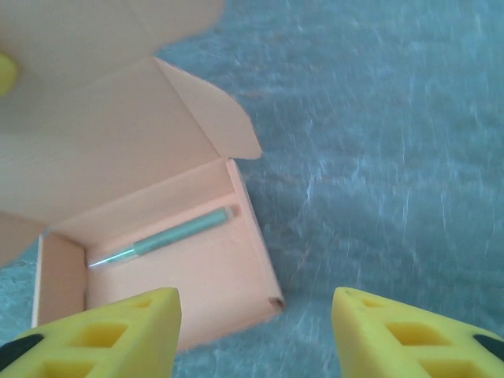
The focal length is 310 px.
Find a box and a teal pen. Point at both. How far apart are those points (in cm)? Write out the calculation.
Box: at (120, 143), depth ≈ 17.3 cm
Teal pen: at (213, 220), depth ≈ 24.0 cm
Difference across the image ≈ 6.7 cm
Depth difference = 24.0 - 17.3 = 6.7 cm
Straight-line distance = √(difference across the image² + depth difference²) = √(6.7² + 6.7²) = 9.5 cm
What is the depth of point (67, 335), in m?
0.07
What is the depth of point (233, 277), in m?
0.22
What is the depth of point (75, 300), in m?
0.23
